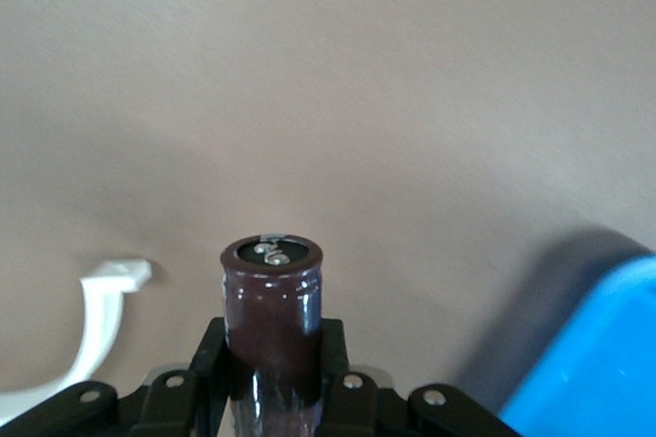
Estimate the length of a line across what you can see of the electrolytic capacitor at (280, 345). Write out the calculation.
Actual size: about 2.8 cm
Edge pixels: (227, 345), (320, 345)
Apparent size = 320 - 227 = 93 px
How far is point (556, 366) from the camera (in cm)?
23.7
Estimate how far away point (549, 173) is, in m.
0.25
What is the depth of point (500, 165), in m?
0.25
